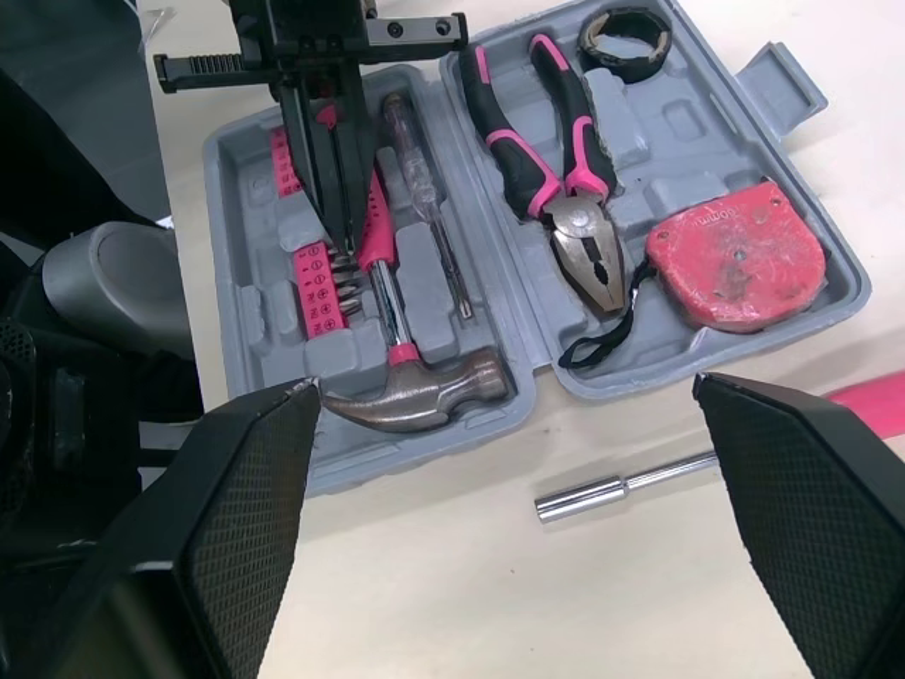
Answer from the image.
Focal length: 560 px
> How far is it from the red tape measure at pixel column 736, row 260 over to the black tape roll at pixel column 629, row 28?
5.7 in
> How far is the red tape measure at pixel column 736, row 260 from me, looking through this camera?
8.2 in
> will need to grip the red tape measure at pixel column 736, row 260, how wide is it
2.3 in
